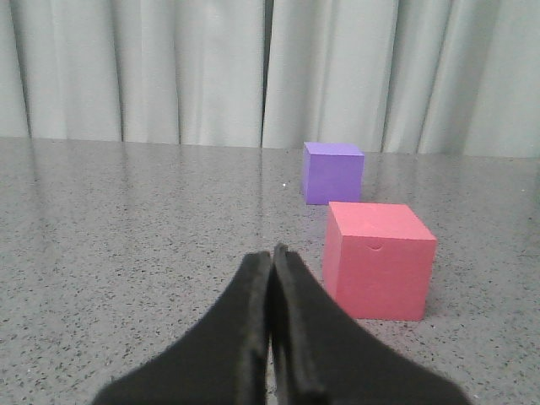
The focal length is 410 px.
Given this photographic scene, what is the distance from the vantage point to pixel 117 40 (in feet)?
2.263

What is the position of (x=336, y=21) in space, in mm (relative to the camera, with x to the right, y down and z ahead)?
(105, -261, 668)

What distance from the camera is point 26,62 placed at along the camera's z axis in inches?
27.09

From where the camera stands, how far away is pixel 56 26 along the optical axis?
657 millimetres

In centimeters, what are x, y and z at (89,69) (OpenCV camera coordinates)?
(-29.7, -18.7, 68.1)

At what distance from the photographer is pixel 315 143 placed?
502 mm

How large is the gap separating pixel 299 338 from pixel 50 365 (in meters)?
0.211

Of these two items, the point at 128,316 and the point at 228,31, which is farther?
the point at 228,31

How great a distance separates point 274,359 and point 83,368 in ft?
0.566

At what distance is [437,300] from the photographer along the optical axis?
301mm

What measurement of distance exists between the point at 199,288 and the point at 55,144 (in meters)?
0.506

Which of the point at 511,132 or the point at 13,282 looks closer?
the point at 13,282

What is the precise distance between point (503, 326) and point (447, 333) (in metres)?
0.042

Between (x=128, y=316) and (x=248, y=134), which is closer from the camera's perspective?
(x=128, y=316)

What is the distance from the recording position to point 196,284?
0.307m

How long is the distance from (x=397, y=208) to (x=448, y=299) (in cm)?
7.5

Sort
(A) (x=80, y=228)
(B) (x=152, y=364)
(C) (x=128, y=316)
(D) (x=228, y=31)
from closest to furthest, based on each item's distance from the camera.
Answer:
(B) (x=152, y=364) < (C) (x=128, y=316) < (A) (x=80, y=228) < (D) (x=228, y=31)

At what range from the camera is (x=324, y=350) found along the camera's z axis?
0.069 m

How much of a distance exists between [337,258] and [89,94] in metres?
0.580

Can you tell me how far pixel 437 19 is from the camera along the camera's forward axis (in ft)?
2.153

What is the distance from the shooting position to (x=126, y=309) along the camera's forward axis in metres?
0.276

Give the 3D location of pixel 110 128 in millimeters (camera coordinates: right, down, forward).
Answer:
(-275, -95, 716)

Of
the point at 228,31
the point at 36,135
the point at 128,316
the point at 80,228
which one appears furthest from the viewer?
the point at 36,135
